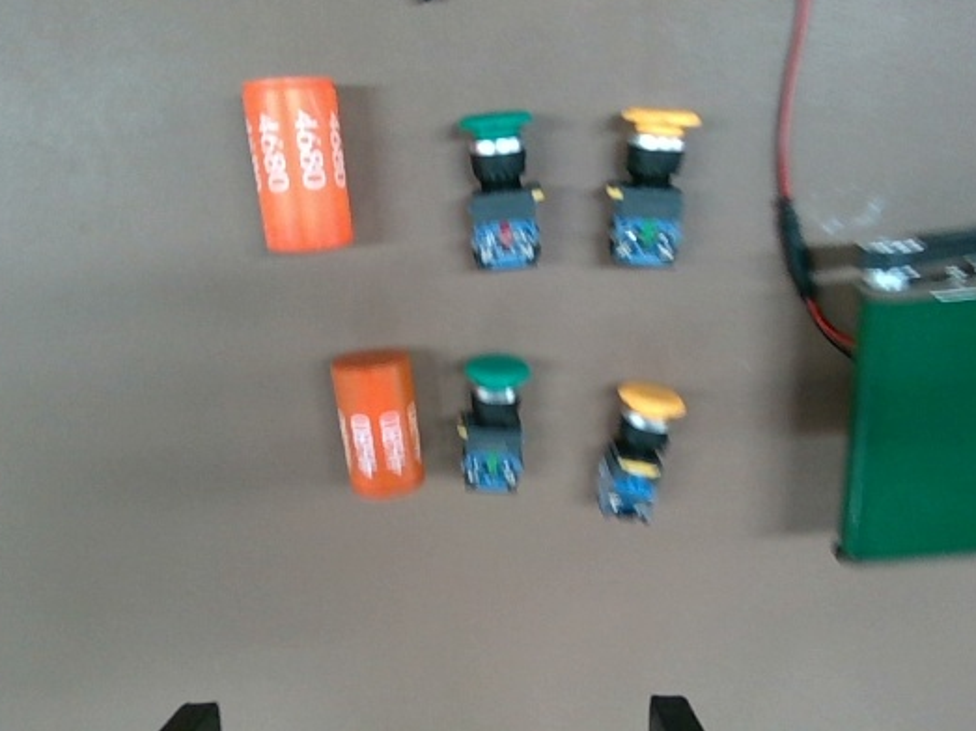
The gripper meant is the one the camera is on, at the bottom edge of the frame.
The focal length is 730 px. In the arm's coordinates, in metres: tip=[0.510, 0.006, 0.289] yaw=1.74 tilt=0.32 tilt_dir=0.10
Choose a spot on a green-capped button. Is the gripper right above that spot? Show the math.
Green-capped button: pixel (489, 370)
Spot straight below the gripper: (476, 360)
Gap right in the picture ≈ 0.008 m
Gap up in the picture ≈ -0.003 m
Picture right, in the arm's axes = (cos(yaw), sin(yaw)) = (cos(1.74), sin(1.74)) = (-0.168, 0.986)
Picture up, in the arm's axes = (-sin(yaw), cos(yaw)) = (-0.986, -0.168)
Move = gap right × picture right + gap up × picture up = 0.008 × (-0.168, 0.986) + (-0.003) × (-0.986, -0.168) = (0.002, 0.008) m
New position = tip + move = (0.510, 0.006) + (0.002, 0.008) = (0.512, 0.014) m
Distance to move = √(0.002² + 0.008²) = 0.008 m
Lined up (within 0.02 m)? 0.008 < 0.02, so yes
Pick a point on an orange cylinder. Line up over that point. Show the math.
Orange cylinder: pixel (295, 137)
Spot straight below the gripper: (476, 360)
Gap right in the picture ≈ -0.084 m
Gap up in the picture ≈ 0.123 m
Picture right, in the arm's axes = (cos(yaw), sin(yaw)) = (cos(1.74), sin(1.74)) = (-0.168, 0.986)
Picture up, in the arm's axes = (-sin(yaw), cos(yaw)) = (-0.986, -0.168)
Move = gap right × picture right + gap up × picture up = -0.084 × (-0.168, 0.986) + 0.123 × (-0.986, -0.168) = (-0.107, -0.103) m
New position = tip + move = (0.510, 0.006) + (-0.107, -0.103) = (0.403, -0.097) m
Distance to move = √((-0.107)² + (-0.103)²) = 0.149 m
Lined up before the move (within 0.02 m)? 0.149 ≥ 0.02, so no
